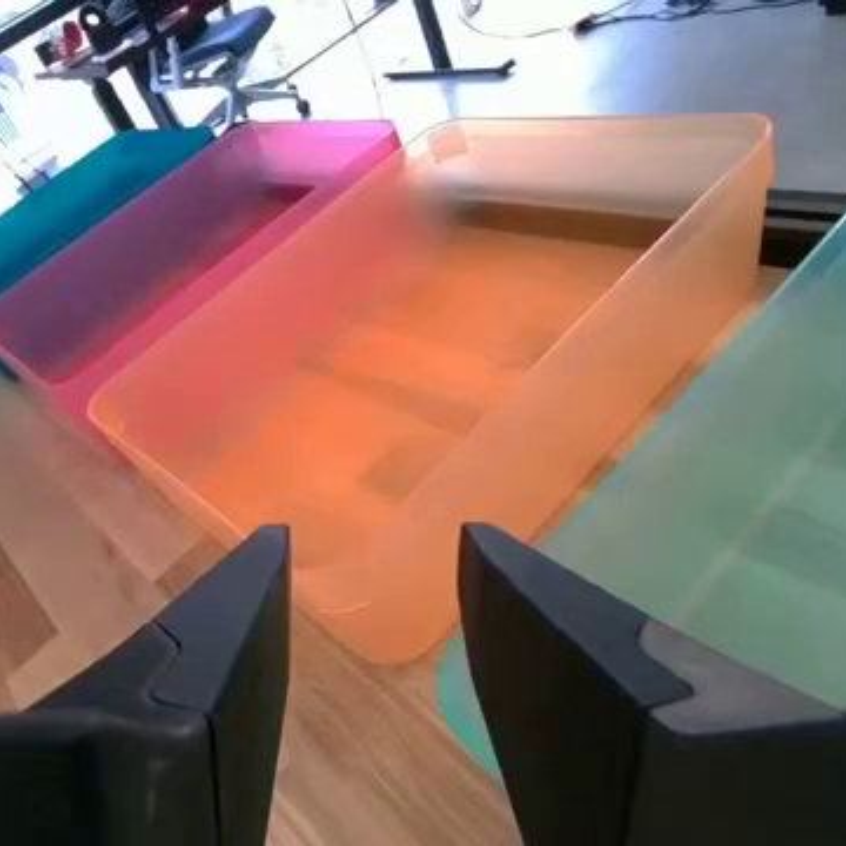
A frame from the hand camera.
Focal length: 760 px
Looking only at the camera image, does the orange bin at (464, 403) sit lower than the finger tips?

no

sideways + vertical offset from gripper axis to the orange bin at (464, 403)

right 58 mm, down 56 mm

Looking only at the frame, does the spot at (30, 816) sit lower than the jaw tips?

yes

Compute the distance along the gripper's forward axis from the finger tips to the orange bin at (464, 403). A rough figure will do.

230 mm

